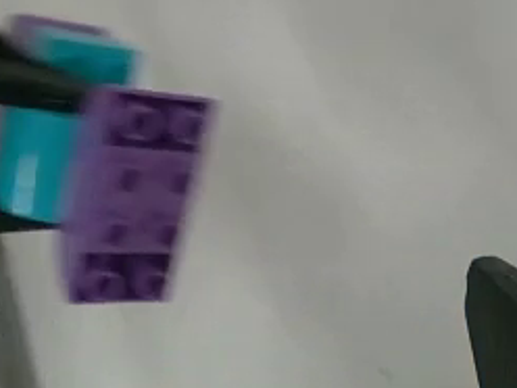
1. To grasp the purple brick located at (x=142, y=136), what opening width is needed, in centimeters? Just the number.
3.3
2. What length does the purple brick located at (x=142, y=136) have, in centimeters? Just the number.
6.0
